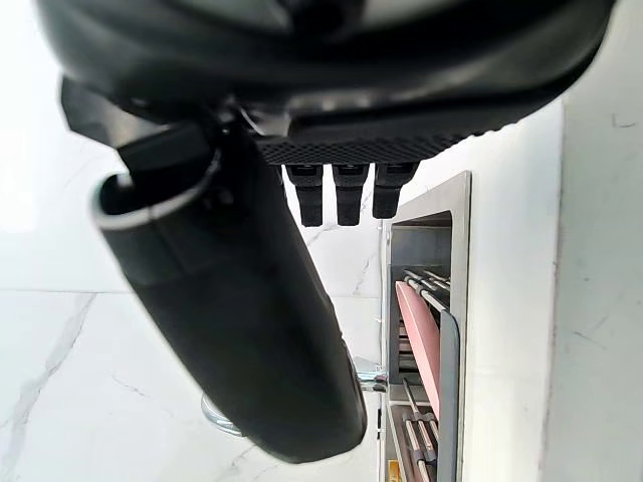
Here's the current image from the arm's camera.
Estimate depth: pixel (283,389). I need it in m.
around 0.067 meters
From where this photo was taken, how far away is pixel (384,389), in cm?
around 53.7 centimeters
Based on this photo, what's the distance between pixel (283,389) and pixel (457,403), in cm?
around 15.8 centimeters
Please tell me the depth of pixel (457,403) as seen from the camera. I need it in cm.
around 18.2 centimeters
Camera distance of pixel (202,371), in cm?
around 6.2 centimeters
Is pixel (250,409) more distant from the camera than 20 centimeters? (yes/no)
no
